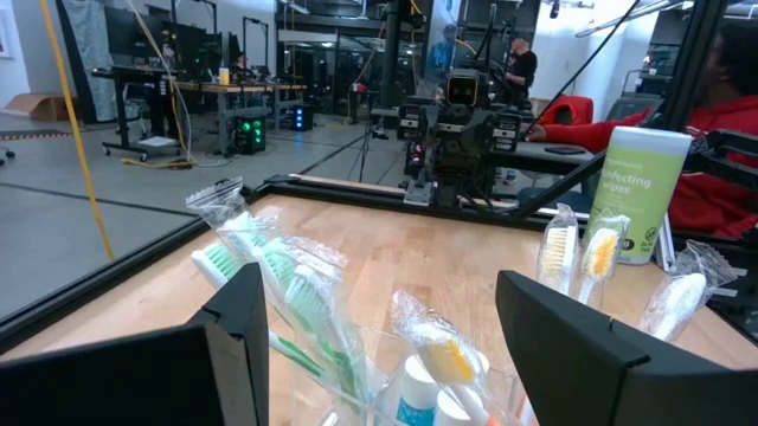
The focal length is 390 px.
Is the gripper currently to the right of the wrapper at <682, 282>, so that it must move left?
No.
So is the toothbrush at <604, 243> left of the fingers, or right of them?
right
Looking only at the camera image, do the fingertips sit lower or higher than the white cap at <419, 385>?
Higher.
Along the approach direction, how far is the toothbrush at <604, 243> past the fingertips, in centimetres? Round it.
12
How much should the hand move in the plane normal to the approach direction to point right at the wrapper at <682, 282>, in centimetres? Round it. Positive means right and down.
[16, 5]
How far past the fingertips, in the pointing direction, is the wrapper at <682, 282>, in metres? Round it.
0.09
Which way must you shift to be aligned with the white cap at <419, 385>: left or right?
right
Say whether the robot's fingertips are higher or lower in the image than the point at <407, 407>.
Higher.
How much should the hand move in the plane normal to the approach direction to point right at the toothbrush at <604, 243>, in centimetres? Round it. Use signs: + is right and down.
[12, 4]
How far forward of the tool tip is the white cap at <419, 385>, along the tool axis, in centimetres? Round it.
7
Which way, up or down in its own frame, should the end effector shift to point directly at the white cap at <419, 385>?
down
